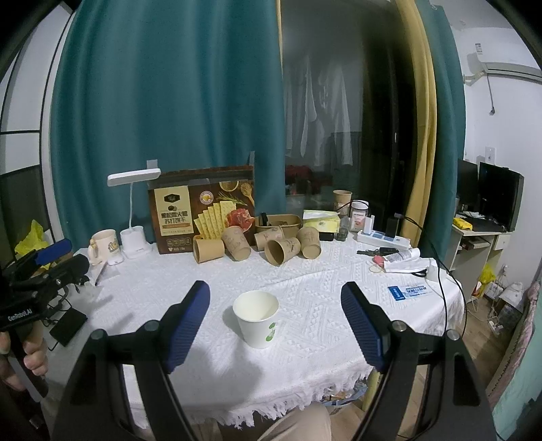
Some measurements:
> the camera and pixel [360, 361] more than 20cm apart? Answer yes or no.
yes
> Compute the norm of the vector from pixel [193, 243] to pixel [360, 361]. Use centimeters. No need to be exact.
53cm
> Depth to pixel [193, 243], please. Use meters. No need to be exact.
0.59m
